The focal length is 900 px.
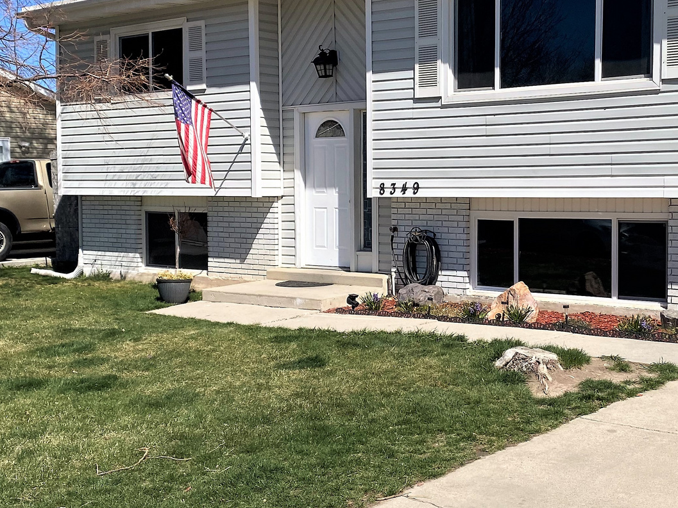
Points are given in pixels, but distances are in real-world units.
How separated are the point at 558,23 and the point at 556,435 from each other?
18.3 feet

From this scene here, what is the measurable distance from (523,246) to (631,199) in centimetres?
154

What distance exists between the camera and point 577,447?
5.21 metres

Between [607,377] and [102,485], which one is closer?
[102,485]

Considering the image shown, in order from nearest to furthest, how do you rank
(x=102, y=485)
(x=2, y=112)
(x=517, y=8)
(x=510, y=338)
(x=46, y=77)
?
(x=102, y=485), (x=510, y=338), (x=517, y=8), (x=46, y=77), (x=2, y=112)

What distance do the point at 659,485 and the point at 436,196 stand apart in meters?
6.56

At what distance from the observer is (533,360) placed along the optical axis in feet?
22.4

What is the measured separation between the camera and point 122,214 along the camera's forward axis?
1561 cm

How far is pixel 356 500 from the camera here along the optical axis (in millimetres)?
4549

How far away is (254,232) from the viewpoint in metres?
13.6

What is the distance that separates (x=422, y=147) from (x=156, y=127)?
5241 mm

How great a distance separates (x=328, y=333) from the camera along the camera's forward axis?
9176mm

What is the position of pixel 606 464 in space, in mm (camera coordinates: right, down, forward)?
(1473, 1166, 4856)

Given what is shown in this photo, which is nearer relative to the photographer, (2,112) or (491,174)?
(491,174)

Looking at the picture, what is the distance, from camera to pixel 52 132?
23.8m

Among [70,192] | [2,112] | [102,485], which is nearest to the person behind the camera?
[102,485]

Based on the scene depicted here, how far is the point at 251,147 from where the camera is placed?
13055 millimetres

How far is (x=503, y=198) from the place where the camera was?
34.2 feet

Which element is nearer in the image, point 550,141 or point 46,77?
point 550,141

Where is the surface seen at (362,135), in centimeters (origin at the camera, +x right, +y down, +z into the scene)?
(35, -165, 1260)

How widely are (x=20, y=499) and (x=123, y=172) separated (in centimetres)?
1066

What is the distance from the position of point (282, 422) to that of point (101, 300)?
7069mm

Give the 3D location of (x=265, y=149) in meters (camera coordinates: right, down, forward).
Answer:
(-1.01, -1.49, 13.16)
